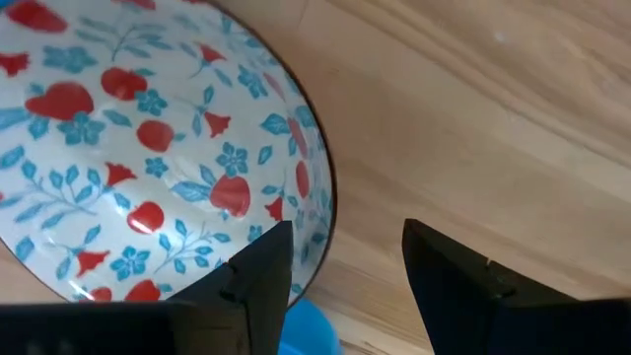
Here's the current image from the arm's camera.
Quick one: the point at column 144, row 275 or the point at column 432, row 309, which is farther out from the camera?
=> the point at column 144, row 275
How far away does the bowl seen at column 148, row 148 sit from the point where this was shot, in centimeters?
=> 13.6 centimetres
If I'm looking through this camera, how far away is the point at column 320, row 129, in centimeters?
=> 14.6 centimetres
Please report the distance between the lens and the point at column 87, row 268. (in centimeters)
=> 12.7 centimetres
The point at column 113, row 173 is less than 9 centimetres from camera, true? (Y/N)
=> N
